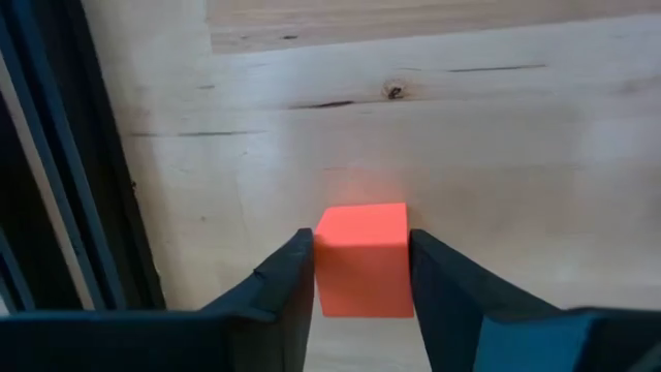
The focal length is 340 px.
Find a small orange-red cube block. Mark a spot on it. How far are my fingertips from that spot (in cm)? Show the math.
Where the fingertips would meet: at (363, 247), depth: about 11.0 cm
Small orange-red cube block: at (362, 234), depth: about 10.2 cm
Forward = object depth - fingertip depth = 10.2 - 11.0 = -0.8 cm
Right of the fingertips: about -0.1 cm
Down from the fingertips: about -0.5 cm
Distance = sqrt(forward^2 + right^2 + down^2) = sqrt((-0.8)^2 + (-0.1)^2 + (-0.5)^2) = 0.9 cm
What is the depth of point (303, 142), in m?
0.124
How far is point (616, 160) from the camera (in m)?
0.105
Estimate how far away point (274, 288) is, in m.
0.067
